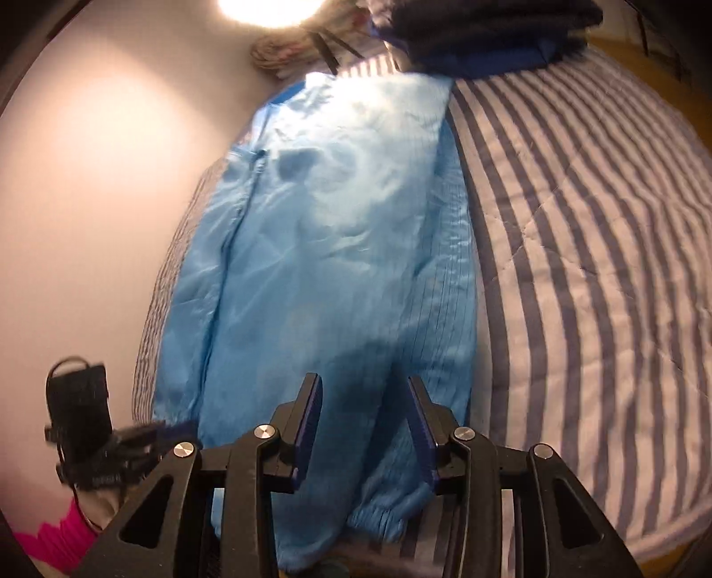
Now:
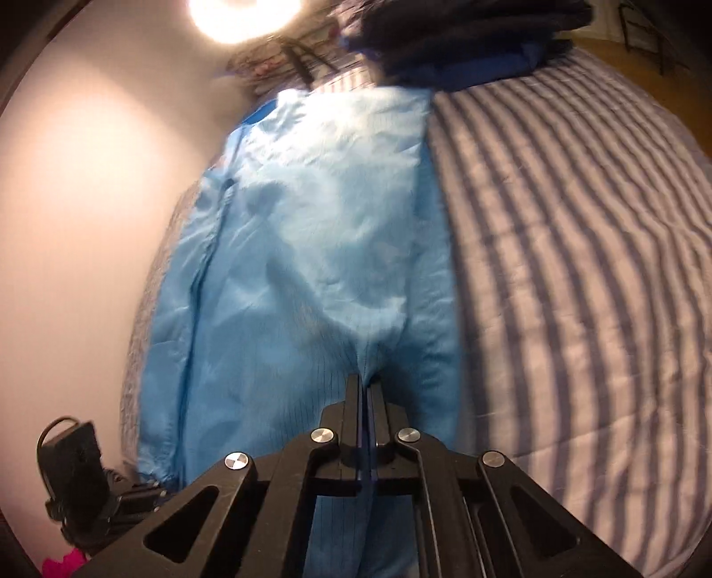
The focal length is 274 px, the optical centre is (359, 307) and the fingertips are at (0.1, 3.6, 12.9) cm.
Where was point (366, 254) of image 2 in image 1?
[390, 209]
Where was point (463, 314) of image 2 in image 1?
[479, 257]
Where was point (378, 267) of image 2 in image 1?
[401, 220]
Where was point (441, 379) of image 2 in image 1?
[461, 309]
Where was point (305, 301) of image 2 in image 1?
[332, 253]
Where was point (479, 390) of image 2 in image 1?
[494, 320]
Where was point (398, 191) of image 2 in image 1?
[421, 161]
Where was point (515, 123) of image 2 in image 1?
[528, 109]
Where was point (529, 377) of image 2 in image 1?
[538, 310]
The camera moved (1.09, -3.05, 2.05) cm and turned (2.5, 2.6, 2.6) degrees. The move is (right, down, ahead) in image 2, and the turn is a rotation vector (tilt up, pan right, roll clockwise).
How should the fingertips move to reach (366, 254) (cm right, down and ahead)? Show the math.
Same point in image 1: (390, 209)
Lens distortion: too large to triangulate
Depth ≈ 17.1 cm
Right of the camera = (x - centre x) · depth / focal length = (366 - 359) · 17.1 / 274 = 0.4 cm
Down from the camera = (y - centre y) · depth / focal length = (254 - 307) · 17.1 / 274 = -3.3 cm
From the fingertips = (right, down, depth) - fingertips = (0.4, -3.3, 17.1) - (0.1, 3.6, 12.9) = (0.3, -6.9, 4.2) cm
Between the fingers? no
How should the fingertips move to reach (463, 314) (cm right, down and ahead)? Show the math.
Same point in image 1: (479, 257)
Lens distortion: too large to triangulate
Depth ≈ 14.0 cm
Right of the camera ≈ 5.6 cm
Down from the camera ≈ 0.4 cm
From the fingertips = (right, down, depth) - fingertips = (5.6, 0.4, 14.0) - (0.1, 3.6, 12.9) = (5.5, -3.2, 1.1) cm
Between the fingers? no
